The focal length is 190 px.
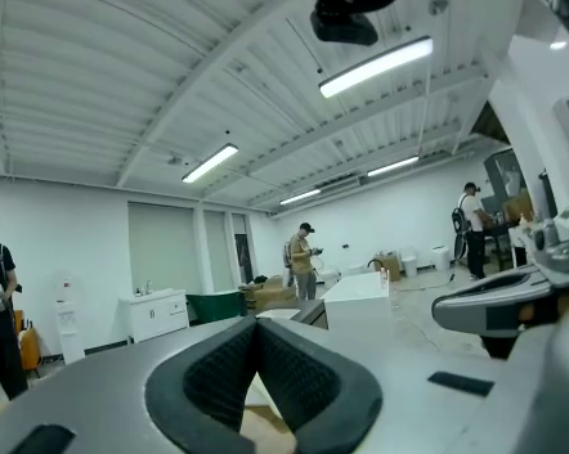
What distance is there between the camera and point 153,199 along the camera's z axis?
320.2cm

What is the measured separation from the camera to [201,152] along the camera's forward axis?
103.74 inches

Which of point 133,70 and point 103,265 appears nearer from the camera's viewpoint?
point 133,70

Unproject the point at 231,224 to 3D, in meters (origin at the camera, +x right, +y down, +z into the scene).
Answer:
(-1.362, -0.066, 4.851)

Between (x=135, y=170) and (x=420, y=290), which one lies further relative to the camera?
(x=420, y=290)

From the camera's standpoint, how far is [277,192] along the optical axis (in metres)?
4.936

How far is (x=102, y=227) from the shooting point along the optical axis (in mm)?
2272

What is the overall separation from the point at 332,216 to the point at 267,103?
13.209ft

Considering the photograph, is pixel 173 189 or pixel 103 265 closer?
pixel 103 265

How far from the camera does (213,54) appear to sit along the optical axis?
3.875ft

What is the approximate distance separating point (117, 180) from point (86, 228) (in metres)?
0.923

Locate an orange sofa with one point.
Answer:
(27,342)

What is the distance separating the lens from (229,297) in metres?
3.555

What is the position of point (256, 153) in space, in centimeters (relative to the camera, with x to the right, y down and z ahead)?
(-43.9, -122.3, 308.8)

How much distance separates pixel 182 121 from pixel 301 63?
1461 millimetres

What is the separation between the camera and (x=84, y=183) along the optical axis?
6.534 ft

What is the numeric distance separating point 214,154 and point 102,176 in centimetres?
198.9

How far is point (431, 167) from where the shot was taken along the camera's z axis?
4342 millimetres
